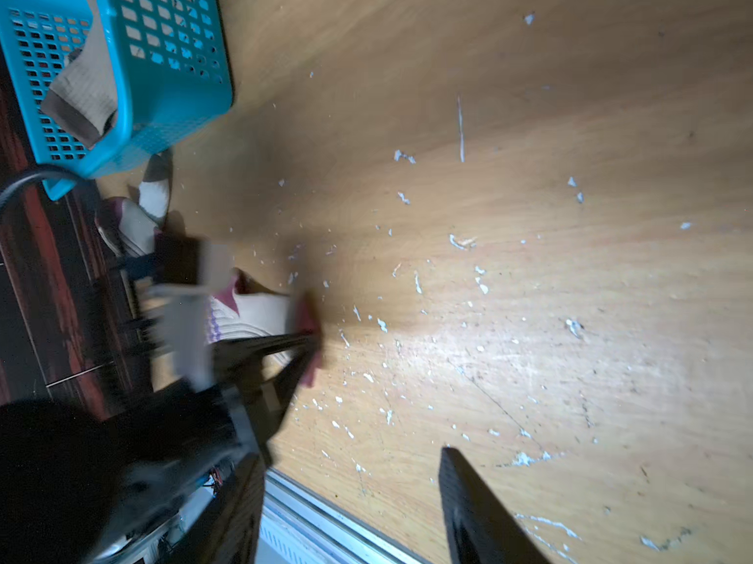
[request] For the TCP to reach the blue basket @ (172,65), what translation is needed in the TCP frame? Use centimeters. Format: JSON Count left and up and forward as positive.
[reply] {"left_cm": 12.7, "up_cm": 11.2, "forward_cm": 22.0}
